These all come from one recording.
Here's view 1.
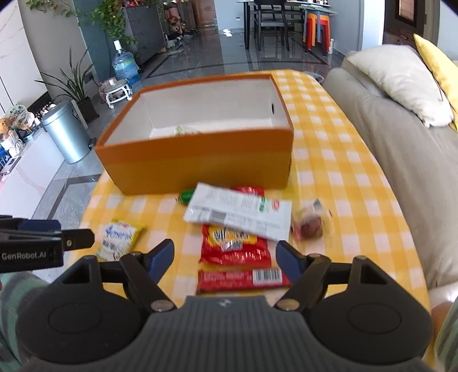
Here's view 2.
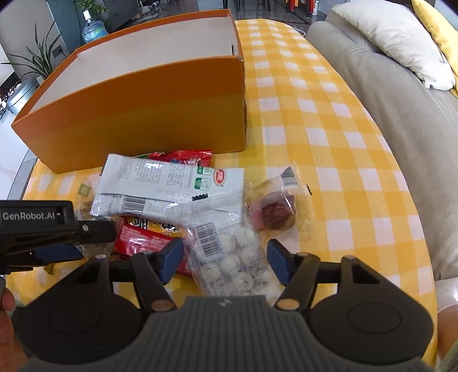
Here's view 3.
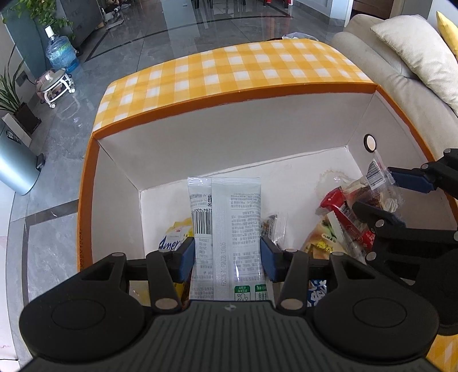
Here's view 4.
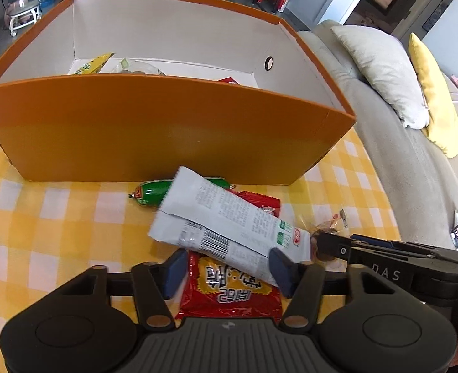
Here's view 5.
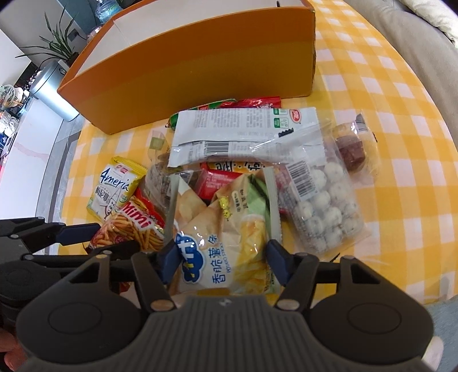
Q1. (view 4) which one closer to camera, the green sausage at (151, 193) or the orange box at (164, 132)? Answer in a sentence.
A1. That would be the orange box.

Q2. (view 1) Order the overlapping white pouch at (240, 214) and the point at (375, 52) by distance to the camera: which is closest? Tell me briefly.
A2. Should be the overlapping white pouch at (240, 214).

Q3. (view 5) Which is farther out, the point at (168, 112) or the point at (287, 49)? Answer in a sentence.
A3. The more distant is the point at (168, 112).

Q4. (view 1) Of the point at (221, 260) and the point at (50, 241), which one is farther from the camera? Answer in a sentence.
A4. It's the point at (221, 260).

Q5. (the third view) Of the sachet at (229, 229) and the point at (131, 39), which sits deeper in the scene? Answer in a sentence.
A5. I think the point at (131, 39).

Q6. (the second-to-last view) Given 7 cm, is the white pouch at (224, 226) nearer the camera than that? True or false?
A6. false

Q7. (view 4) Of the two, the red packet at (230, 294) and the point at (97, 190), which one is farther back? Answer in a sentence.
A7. That would be the point at (97, 190).

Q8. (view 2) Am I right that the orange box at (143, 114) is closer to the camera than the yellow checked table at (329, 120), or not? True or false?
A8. true

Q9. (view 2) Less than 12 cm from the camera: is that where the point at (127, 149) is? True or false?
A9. false

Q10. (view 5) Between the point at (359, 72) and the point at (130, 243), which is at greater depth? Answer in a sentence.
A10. The point at (359, 72) sits farther back.

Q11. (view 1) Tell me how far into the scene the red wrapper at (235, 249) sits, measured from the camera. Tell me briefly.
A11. Close to 25.7 cm.

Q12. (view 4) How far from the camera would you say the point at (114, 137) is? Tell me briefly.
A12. About 14.5 cm from the camera.

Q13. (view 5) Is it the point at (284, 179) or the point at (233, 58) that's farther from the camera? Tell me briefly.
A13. The point at (233, 58), I'd say.

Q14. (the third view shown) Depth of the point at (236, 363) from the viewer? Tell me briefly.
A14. 3.8 cm or so.

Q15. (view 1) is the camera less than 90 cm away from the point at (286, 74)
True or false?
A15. true

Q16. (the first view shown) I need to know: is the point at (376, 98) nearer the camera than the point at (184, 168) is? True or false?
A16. false

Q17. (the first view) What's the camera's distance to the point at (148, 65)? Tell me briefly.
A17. Roughly 246.9 cm from the viewpoint.

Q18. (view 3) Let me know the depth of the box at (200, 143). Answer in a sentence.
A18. It's 20.1 cm away.

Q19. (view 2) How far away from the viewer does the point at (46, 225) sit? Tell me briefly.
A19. Around 8.7 cm.

